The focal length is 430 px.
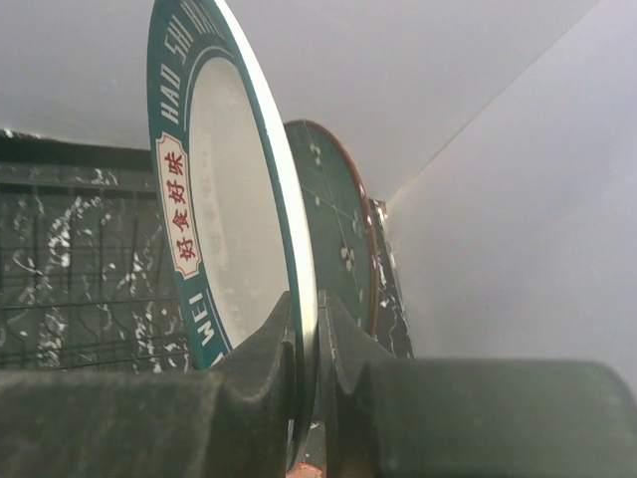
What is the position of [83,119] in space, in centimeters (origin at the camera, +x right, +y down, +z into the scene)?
(-32.9, -16.6, 59.7)

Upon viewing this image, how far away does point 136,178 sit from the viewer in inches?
24.84

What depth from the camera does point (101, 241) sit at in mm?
571

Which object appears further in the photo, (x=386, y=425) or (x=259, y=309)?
(x=259, y=309)

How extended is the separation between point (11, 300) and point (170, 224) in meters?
0.35

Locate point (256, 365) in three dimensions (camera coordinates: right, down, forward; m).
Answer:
(-0.012, 0.024, 0.080)

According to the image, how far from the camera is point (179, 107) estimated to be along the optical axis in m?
0.22

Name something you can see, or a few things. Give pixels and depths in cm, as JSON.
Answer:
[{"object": "dark teal plate", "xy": [335, 230], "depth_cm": 29.1}, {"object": "white plate", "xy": [230, 230], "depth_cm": 23.0}]

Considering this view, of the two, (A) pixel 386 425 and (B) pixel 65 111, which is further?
(B) pixel 65 111

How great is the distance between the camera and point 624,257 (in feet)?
1.63

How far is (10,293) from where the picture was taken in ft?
1.60

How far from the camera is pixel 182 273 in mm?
264

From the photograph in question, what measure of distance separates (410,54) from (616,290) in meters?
0.40

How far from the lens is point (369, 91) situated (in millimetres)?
643

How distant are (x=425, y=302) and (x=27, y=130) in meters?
0.68

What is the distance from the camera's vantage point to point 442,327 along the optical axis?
0.73 meters

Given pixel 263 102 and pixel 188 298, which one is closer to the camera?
pixel 263 102

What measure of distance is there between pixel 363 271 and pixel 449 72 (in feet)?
1.63
